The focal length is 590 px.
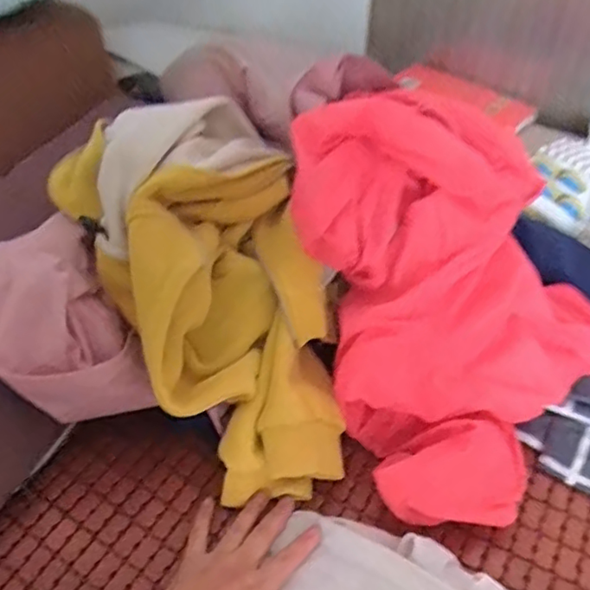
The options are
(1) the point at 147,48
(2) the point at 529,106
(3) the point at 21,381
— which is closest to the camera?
(3) the point at 21,381

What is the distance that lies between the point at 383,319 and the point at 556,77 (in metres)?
0.693

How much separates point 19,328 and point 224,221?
23.6cm

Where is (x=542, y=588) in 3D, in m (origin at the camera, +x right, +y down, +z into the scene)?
(0.205, 0.243, 0.491)

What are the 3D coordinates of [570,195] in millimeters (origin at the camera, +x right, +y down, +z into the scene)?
(369, -133, 793)

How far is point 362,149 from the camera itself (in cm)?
57.2

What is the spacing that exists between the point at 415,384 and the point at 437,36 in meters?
0.752

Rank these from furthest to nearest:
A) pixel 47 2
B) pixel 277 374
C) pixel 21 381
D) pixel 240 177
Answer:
pixel 47 2 > pixel 240 177 > pixel 277 374 > pixel 21 381

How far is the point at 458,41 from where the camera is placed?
104.0cm

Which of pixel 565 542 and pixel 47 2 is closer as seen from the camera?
pixel 565 542

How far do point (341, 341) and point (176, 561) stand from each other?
245 mm

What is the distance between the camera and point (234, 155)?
620 millimetres

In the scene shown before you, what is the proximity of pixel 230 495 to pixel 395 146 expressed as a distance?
36.2 cm

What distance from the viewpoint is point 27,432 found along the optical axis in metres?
0.573

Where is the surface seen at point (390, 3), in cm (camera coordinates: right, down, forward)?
(17.0, -52.0, 105.5)

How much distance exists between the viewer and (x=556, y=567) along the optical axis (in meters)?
0.502

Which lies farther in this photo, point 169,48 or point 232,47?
point 169,48

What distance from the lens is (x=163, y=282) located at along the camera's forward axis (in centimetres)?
51.4

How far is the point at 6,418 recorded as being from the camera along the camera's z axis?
1.904 ft

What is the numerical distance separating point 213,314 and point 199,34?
2.712ft

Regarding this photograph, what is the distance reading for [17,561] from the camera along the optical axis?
0.513 m

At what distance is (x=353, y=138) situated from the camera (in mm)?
569

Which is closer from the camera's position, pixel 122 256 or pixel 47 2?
pixel 122 256
